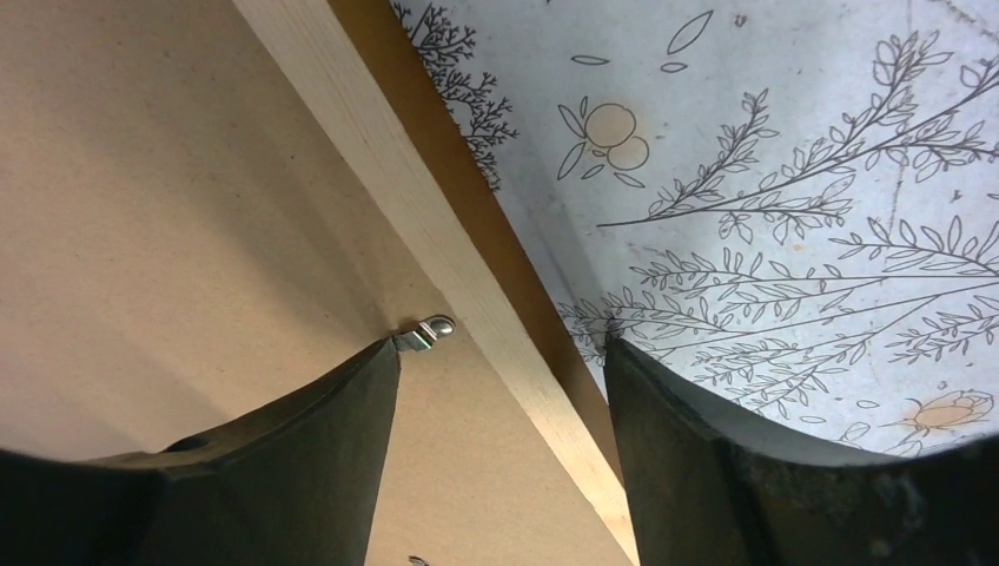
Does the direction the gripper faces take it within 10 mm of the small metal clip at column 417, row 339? No
